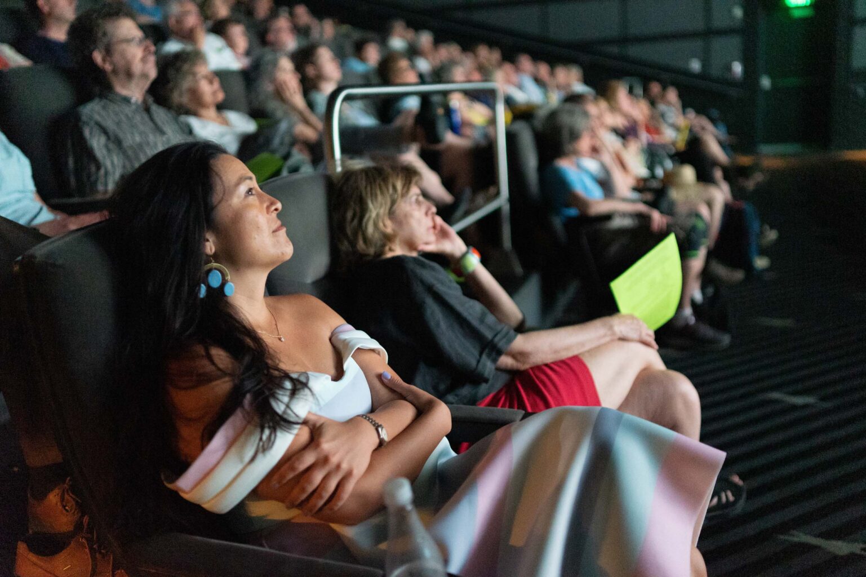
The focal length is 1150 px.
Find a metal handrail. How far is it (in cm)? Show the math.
Location: (430, 89)
Endpoints: (331, 93), (507, 174)
Size in the image = √((507 - 331)² + (174 - 93)²) = 194 px
Actual size ≈ 54.2 cm
Distance = focal length × actual size / size in the image = 1150 × 54.2 / 194 = 321.3 cm
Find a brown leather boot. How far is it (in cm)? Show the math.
Location: (54, 511)
Endpoints: (27, 523), (77, 500)
Size in the image = √((77 - 27)² + (523 - 500)²) = 55 px
Actual size ≈ 9.2 cm
Distance = focal length × actual size / size in the image = 1150 × 9.2 / 55 = 192.4 cm
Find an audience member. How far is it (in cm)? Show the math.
Location: (488, 322)
Endpoints: (332, 229), (695, 436)
Size in the image = √((695 - 332)² + (436 - 229)²) = 418 px
Actual size ≈ 88.0 cm
Distance = focal length × actual size / size in the image = 1150 × 88.0 / 418 = 242.1 cm
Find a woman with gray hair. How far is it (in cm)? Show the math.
Location: (621, 222)
Endpoints: (541, 125), (725, 347)
Size in the image = √((725 - 541)² + (347 - 125)²) = 288 px
Actual size ≈ 100.6 cm
Distance = focal length × actual size / size in the image = 1150 × 100.6 / 288 = 401.7 cm
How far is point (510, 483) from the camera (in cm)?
180.1
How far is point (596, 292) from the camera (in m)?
4.067
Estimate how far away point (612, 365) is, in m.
2.474
